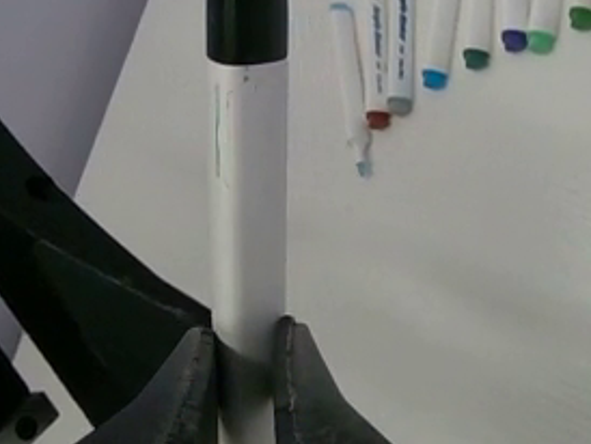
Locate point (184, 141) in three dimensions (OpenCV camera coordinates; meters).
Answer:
(-0.078, -0.056, 0.597)

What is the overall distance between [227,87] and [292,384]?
0.046 metres

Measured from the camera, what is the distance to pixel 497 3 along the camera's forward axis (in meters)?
0.421

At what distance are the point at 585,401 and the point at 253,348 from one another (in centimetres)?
23.9

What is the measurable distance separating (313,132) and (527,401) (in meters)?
0.208

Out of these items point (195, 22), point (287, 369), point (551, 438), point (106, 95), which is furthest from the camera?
point (106, 95)

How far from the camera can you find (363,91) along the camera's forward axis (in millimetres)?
470

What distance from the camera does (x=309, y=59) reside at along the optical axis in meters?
0.516

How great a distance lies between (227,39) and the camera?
0.125 m

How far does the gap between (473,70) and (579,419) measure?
177 millimetres

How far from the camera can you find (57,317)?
0.634 feet

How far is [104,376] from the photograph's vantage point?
193mm

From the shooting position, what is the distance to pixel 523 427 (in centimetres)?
35.7

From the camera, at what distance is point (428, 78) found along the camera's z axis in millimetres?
433

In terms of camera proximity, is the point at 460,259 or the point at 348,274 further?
the point at 348,274

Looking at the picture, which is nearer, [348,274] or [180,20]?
[348,274]

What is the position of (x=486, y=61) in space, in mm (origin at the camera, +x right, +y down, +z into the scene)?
(93, -78, 417)

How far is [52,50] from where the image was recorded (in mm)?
683

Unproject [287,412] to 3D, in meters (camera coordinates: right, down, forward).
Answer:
(-0.001, 0.023, 0.101)

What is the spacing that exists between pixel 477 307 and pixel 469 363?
0.084ft

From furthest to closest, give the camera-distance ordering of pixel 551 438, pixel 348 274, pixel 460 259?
pixel 348 274, pixel 460 259, pixel 551 438

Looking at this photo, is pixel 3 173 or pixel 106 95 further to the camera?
pixel 106 95

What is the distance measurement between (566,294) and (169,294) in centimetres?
22.8
